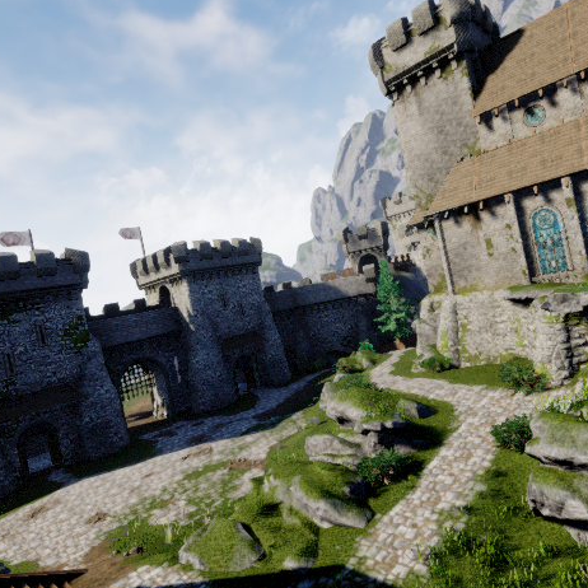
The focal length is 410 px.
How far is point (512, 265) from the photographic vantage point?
80.1 feet

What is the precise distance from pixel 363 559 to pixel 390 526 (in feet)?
4.74

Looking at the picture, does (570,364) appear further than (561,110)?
No

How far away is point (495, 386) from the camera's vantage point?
66.6ft

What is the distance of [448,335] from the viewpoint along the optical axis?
87.6 feet

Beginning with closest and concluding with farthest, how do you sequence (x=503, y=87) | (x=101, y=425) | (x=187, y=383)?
(x=503, y=87) → (x=101, y=425) → (x=187, y=383)

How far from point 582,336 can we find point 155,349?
3711cm

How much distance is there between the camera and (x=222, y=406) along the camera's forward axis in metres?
42.2

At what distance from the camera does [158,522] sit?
20.4 metres

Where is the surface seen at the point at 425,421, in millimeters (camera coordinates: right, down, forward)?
(6040, 5813, 18483)

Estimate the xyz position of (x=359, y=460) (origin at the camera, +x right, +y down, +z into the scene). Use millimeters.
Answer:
(2637, 6570, 16254)

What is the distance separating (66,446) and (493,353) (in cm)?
3250

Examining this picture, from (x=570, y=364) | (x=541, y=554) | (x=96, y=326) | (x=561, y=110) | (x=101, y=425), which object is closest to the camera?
(x=541, y=554)

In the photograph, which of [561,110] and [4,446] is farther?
[4,446]

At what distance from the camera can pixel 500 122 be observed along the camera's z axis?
26091 mm

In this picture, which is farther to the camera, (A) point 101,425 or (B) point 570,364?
(A) point 101,425

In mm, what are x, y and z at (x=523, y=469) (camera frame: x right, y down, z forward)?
(7611, 5771, 13300)

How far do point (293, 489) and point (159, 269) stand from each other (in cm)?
3496

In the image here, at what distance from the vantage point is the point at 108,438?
1376 inches

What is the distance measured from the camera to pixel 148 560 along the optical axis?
14.1 metres

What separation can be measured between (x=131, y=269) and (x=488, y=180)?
131 ft

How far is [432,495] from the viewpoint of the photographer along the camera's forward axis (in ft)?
43.7

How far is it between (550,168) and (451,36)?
40.4 feet
